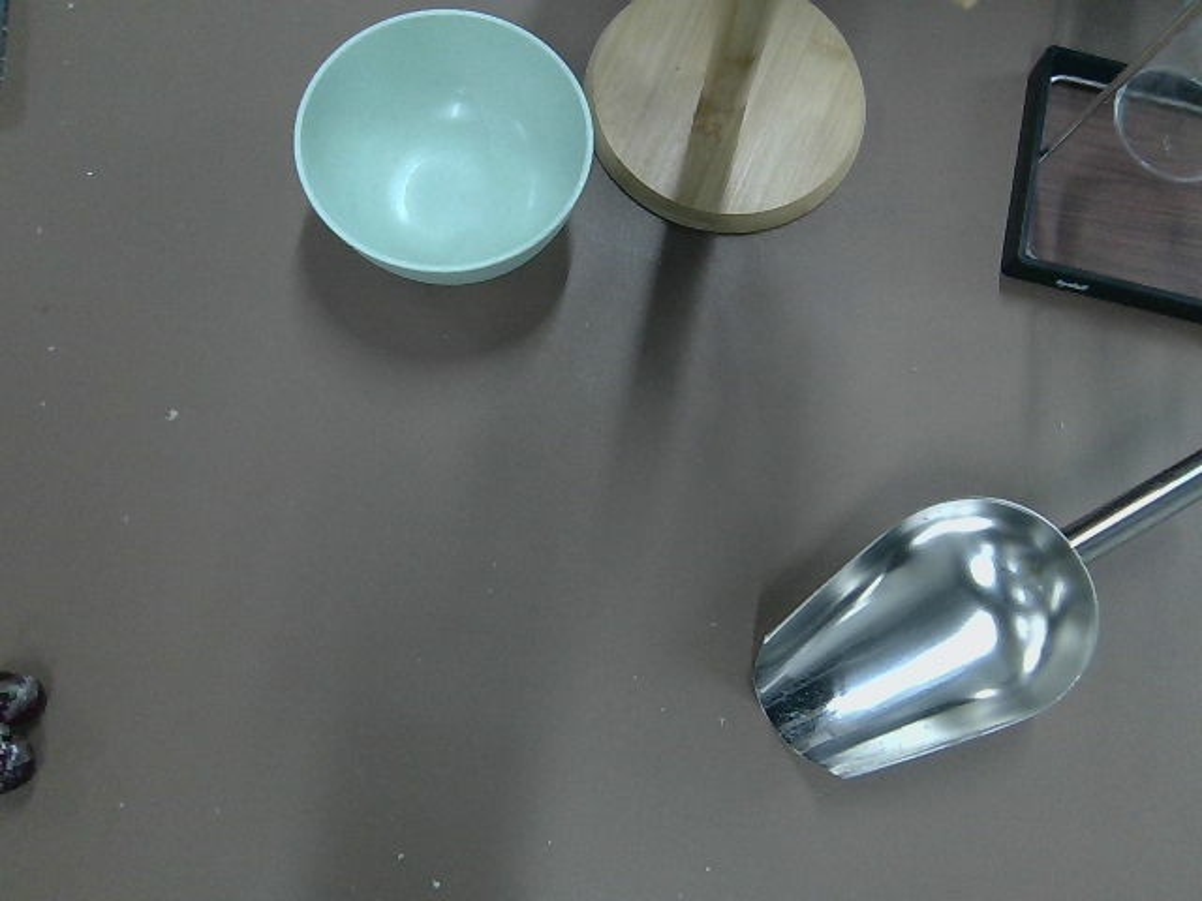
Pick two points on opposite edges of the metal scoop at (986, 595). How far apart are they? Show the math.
True size ≈ 9.6 cm
Edges: (955, 501), (1027, 716)
Size in the image = √((1027 − 955)² + (716 − 501)²) = 227 px
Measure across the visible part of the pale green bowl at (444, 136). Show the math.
True size ≈ 13.1 cm
Edges: (312, 77), (571, 207)
Size in the image = √((571 − 312)² + (207 − 77)²) = 290 px
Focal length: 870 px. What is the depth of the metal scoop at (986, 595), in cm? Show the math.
Distance = focal length × true size / size in the image = 870 × 9.6 / 227 = 36.8 cm
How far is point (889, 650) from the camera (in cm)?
38.4
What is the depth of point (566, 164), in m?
0.414
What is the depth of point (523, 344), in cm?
43.2
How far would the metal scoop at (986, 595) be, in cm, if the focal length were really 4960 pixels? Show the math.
Distance = focal length × true size / size in the image = 4960 × 9.6 / 227 = 209.8 cm
